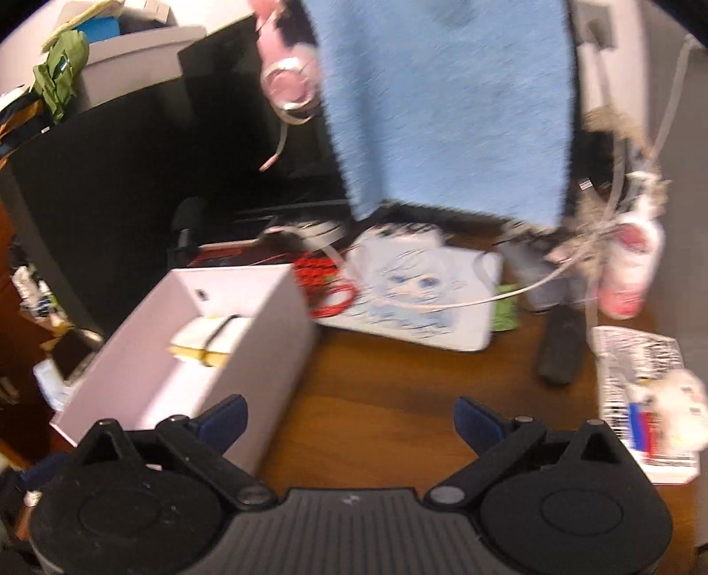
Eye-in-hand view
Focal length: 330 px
Q: Which sits in front relative to the camera, the point at (144,276) or the point at (348,438)?
[A] the point at (144,276)
[B] the point at (348,438)
A: B
Q: whether the point at (466,402) is farther from the viewer than the point at (468,247)
[A] Yes
[B] No
A: B
Q: Distance of the point at (544,279) from the lens?
[A] 0.217 metres
[B] 0.389 metres
[C] 0.121 metres
[D] 0.068 metres
A: B
Q: How far away does the point at (552,276) sit from the point where this was shot?
[A] 0.746 metres
[B] 0.376 metres
A: B
Q: Estimate how far the point at (242,328) lies from the point at (544,279) in the physical scene.
[A] 0.417 metres
[B] 0.199 metres
A: A
